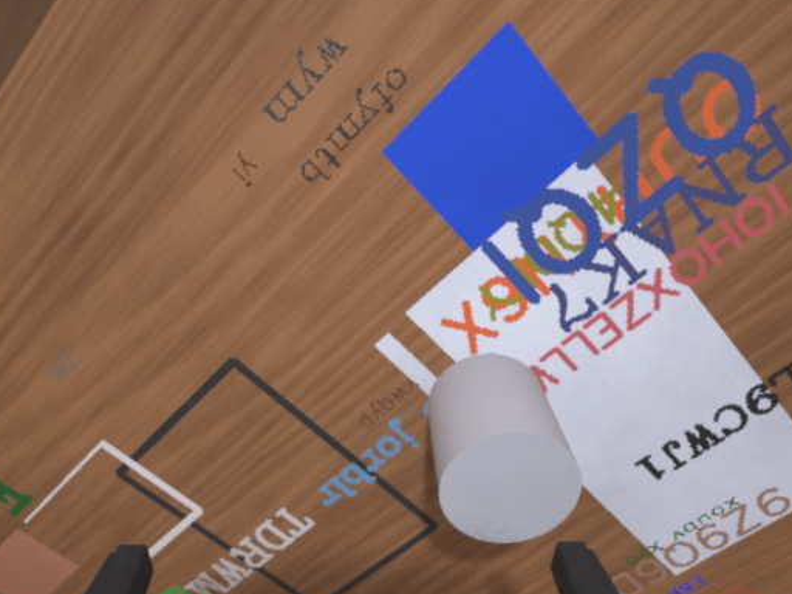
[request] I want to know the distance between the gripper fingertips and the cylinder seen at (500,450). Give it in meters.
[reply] 0.037 m
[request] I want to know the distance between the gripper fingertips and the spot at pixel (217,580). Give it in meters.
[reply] 0.100 m
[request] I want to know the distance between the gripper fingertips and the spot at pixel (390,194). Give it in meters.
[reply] 0.075 m
